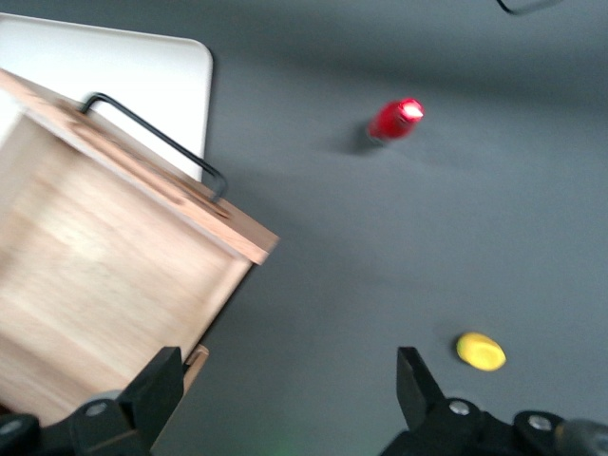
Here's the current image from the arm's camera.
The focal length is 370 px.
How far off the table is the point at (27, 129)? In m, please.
It's 0.247 meters up.
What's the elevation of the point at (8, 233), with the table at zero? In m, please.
Its height is 0.211 meters.
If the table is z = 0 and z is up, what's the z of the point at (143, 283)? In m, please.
It's 0.208 meters up.
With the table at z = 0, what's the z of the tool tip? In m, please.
The drop is 0.499 meters.
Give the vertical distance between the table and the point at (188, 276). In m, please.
It's 0.209 meters up.
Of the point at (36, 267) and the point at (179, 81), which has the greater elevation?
It's the point at (36, 267).
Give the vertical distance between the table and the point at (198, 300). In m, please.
Its height is 0.212 meters.
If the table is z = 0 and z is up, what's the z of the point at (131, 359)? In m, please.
It's 0.214 meters up.
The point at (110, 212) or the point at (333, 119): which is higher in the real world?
It's the point at (110, 212).
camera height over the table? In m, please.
It's 0.646 meters up.
